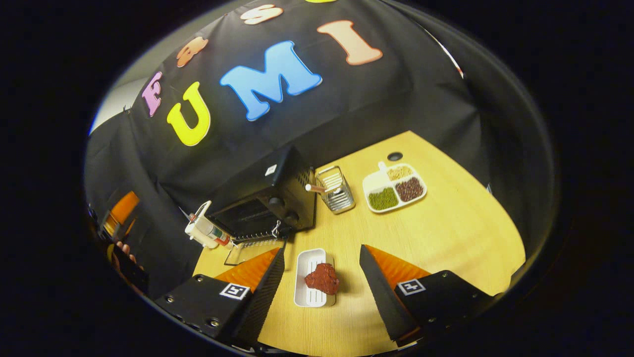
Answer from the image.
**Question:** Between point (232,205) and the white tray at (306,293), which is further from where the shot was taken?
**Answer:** Point (232,205).

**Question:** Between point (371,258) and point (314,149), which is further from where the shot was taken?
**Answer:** Point (314,149).

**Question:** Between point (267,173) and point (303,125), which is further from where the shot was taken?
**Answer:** Point (303,125).

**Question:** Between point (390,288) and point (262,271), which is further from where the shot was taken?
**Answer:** Point (262,271).

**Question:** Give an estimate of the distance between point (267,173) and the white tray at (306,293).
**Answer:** Approx. 335 millimetres.

